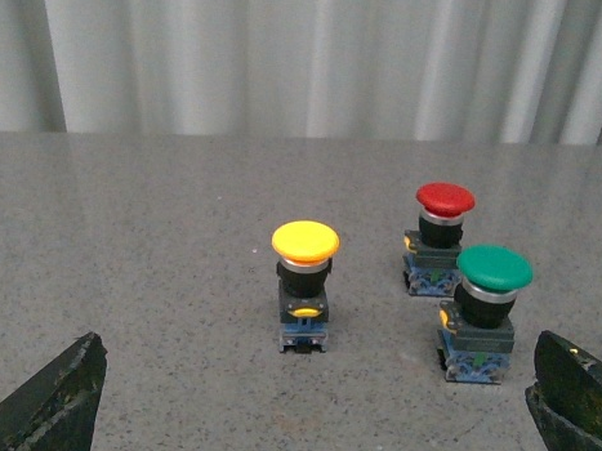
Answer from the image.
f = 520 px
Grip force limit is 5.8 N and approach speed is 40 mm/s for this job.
> Estimate the true distance between the spot at pixel <187, 134> and the green button at pixel <485, 311>. (Unit: centimeters) A rough figure will do. Leave out the unit.
49
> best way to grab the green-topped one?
Straddle its body with the jaws and close gently, without pushing down on the cap.
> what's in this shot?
Three push buttons with yellow, red and green caps stand on a speckled grey-brown table in front of a pale curtain or panel, with dark gripper fingers at the lower corners.
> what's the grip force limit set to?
The grip force limit is 5.8 N.
> What is the distance between the red button at pixel <441, 240> and the yellow button at pixel <304, 284>, measured point to point (centimeters)? A rough figure will do. Leave out the unit.
12
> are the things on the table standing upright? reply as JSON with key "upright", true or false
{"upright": true}
